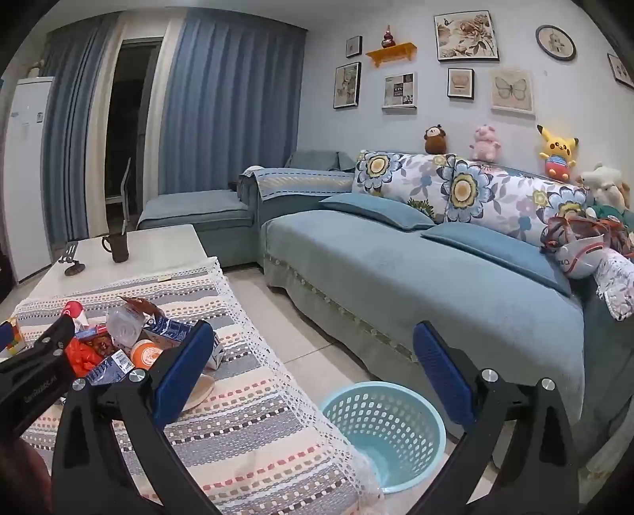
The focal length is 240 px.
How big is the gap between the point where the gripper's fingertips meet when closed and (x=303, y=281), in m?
0.830

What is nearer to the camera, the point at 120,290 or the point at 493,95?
the point at 120,290

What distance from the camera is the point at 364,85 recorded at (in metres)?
1.683

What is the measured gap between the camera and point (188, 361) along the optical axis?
0.082 meters

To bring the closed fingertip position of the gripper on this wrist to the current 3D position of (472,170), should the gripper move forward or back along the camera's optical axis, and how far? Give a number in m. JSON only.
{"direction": "forward", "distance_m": 0.867}

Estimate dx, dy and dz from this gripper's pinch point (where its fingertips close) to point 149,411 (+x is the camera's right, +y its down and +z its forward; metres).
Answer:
(-0.052, 0.011, -0.079)

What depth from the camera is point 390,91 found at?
150.8cm

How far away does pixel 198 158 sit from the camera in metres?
2.060

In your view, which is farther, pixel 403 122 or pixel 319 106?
pixel 319 106

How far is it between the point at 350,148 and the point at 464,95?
1065mm

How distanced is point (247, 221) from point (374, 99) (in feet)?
4.599

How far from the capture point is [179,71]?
5.221 feet

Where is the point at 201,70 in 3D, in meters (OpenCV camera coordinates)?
(-1.156, -1.885, 1.721)

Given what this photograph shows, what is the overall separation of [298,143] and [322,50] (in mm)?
1194

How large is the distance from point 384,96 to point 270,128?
53.57 inches

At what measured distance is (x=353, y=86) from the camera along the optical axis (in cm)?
177.0

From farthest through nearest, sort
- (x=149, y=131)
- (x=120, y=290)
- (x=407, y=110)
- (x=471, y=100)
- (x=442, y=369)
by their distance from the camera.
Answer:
(x=149, y=131) → (x=407, y=110) → (x=471, y=100) → (x=120, y=290) → (x=442, y=369)

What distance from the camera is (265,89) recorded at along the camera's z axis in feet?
7.214

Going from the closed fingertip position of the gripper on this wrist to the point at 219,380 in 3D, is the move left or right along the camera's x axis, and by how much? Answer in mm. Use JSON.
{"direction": "left", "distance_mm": 142}

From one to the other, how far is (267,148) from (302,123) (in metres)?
0.484

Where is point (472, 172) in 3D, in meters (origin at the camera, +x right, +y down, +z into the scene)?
(0.783, -0.427, 0.993)

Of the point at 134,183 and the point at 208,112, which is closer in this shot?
the point at 134,183

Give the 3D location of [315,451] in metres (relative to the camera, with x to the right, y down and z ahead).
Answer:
(-0.001, 0.227, 0.220)

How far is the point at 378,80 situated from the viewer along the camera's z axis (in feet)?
5.138

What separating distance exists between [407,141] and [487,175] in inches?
28.40

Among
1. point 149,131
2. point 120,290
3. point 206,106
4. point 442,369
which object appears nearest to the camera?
point 442,369

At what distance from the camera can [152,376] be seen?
65mm
